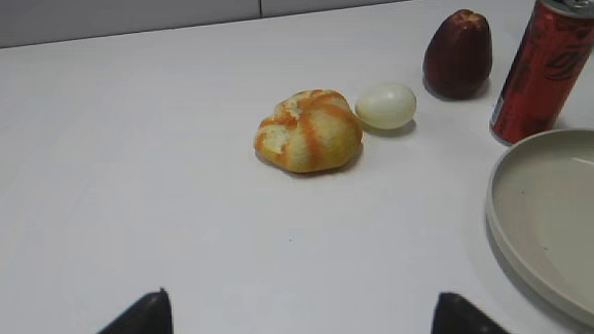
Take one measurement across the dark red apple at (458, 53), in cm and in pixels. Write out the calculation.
Physical size ≈ 6.6 cm
Edges: (429, 44), (490, 64)
Apparent size = √((490 − 429)² + (64 − 44)²) = 64 px
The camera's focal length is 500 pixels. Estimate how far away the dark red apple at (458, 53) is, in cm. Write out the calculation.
Distance = focal length × physical size ÷ apparent size = 500 × 6.6 ÷ 64 = 51.6 cm
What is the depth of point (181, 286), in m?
0.396
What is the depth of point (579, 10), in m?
0.402
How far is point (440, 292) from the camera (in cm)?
38.9
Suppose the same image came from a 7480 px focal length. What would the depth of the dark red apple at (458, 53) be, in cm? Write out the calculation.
Distance = focal length × physical size ÷ apparent size = 7480 × 6.6 ÷ 64 = 771.4 cm
